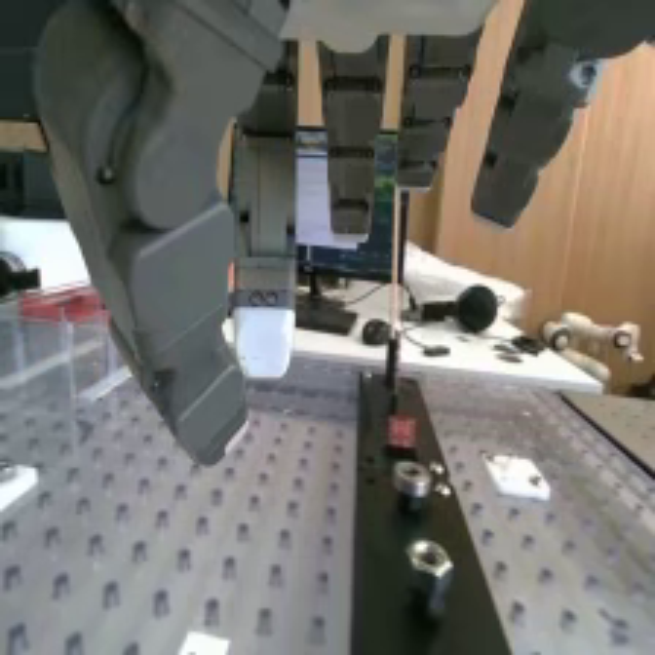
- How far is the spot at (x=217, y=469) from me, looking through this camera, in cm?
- The spot at (x=217, y=469) sits about 29 centimetres away.
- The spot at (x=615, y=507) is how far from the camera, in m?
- It's roughly 0.29 metres from the lens.
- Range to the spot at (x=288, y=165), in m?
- I'd say 0.13 metres.
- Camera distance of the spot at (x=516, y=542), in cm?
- About 25 centimetres from the camera.
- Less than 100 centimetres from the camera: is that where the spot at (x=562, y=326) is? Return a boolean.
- False
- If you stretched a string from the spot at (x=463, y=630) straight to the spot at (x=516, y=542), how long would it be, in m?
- ~0.09 metres
